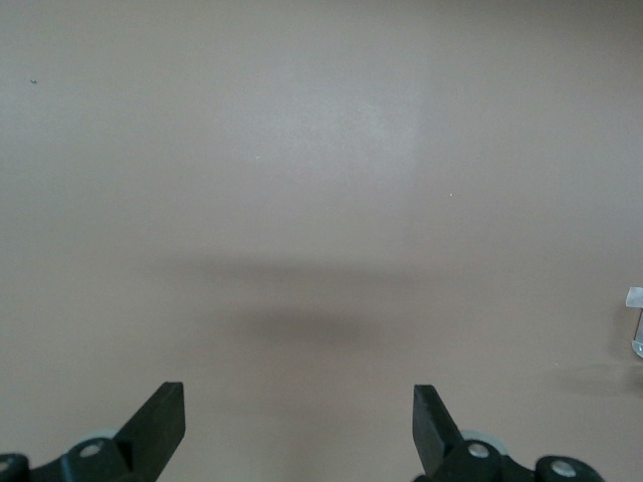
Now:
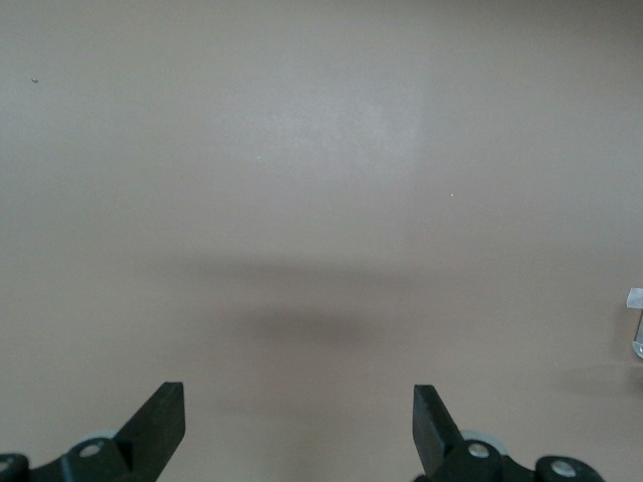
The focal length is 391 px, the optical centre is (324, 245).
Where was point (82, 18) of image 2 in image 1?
[81, 19]
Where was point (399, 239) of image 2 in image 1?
[398, 239]
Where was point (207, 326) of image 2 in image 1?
[206, 326]
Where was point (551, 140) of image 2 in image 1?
[549, 139]
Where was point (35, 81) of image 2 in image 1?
[34, 82]
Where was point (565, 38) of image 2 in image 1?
[563, 37]
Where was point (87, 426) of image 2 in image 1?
[87, 426]
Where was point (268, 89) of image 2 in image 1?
[267, 90]
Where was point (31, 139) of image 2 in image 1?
[30, 139]
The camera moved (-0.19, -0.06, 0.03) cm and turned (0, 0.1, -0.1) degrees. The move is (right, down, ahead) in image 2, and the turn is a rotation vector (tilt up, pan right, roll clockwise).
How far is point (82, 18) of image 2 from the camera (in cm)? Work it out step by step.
Same point in image 1: (81, 19)
Lens distortion: small
Corrected for the turn = (81, 19) rotated by (0, -0.1, 0.1) degrees = (80, 18)
Shift in x = 80 - 82 = -2 px, too small to triangulate
Depth by eye ≈ 50.8 cm
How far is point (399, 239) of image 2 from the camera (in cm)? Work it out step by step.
Same point in image 1: (398, 239)
Lens distortion: small
Corrected for the turn = (398, 239) rotated by (0, -0.1, 0.1) degrees = (397, 239)
Shift in x = 397 - 399 = -2 px, too small to triangulate
Depth by eye ≈ 55.7 cm
